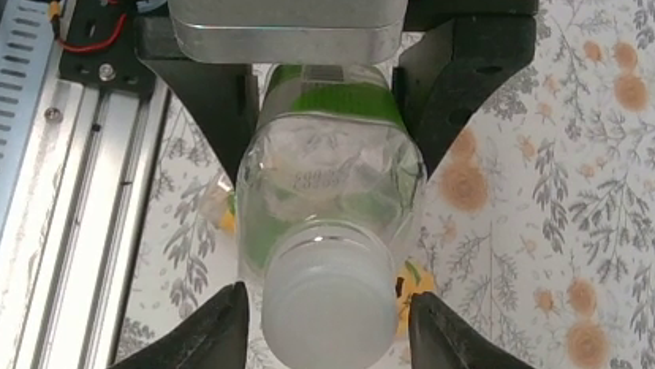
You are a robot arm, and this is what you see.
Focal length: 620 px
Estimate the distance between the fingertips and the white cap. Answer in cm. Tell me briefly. 0.5 cm, roughly.
